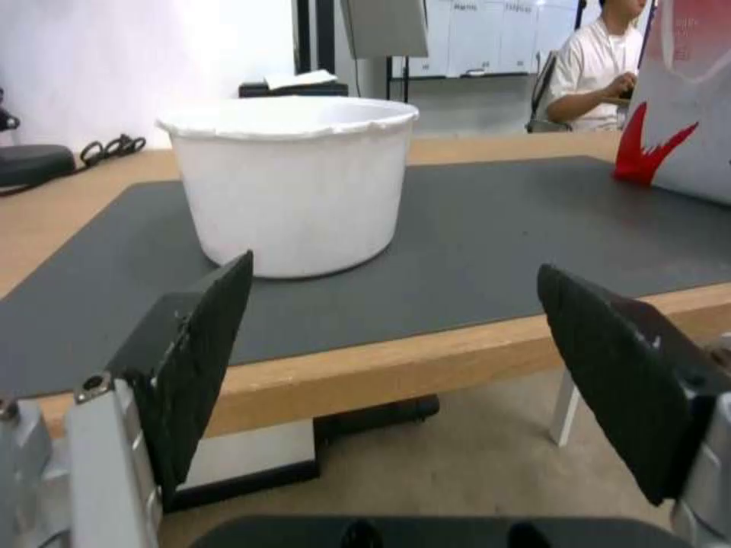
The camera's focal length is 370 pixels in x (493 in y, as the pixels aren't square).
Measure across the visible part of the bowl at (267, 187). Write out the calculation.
Physical size ≈ 18.8 cm
Opposite edges: (183, 187), (402, 187)
Apparent size = 402 - 183 = 219 px
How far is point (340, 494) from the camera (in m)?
1.078
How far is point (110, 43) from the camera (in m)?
0.691
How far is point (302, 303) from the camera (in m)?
0.288
